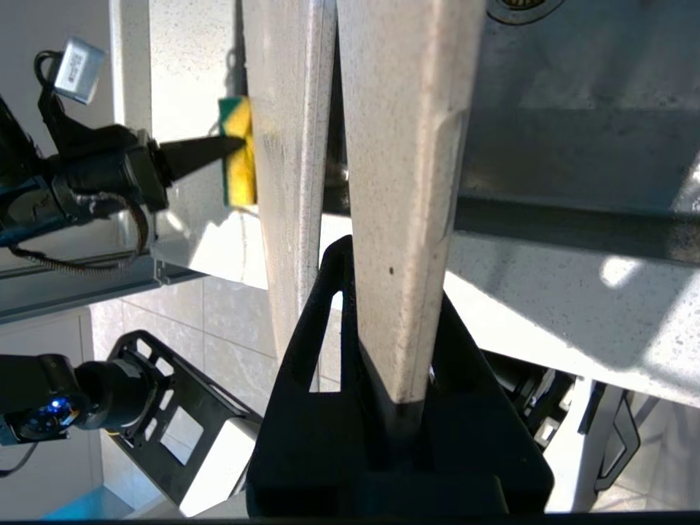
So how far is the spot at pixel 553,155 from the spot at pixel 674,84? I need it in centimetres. Somewhere around 12.7 cm.
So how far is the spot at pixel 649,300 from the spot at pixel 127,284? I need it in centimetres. Somewhere around 65.4 cm.
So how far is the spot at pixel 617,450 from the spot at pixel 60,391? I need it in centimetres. Somewhere around 98.3 cm.
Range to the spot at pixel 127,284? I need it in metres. Estimated at 0.697 m.
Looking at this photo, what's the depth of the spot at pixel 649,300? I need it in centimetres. Around 35.4 cm.
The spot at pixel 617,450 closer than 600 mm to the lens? No.
